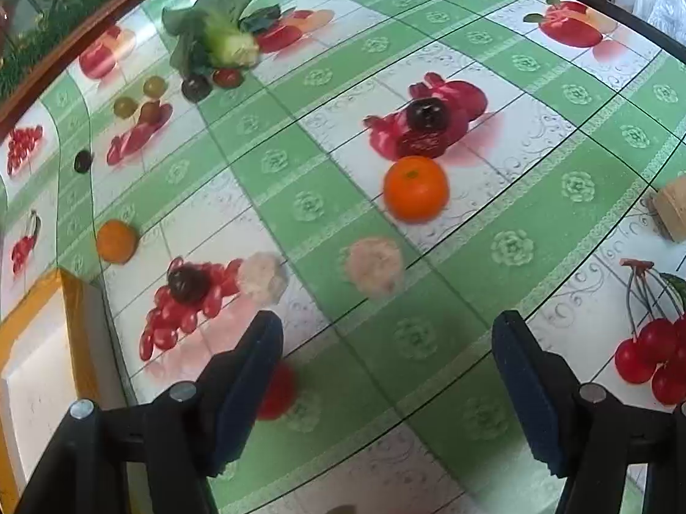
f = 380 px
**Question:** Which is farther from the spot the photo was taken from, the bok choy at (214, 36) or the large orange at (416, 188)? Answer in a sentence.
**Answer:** Out of the bok choy at (214, 36) and the large orange at (416, 188), the one further from the camera is the bok choy.

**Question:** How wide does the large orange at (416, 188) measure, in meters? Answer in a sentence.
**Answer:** The width across the large orange at (416, 188) works out to 0.035 meters.

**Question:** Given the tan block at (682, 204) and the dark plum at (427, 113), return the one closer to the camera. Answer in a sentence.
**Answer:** In the depth comparison of the tan block at (682, 204) and the dark plum at (427, 113), the closer one is the tan block.

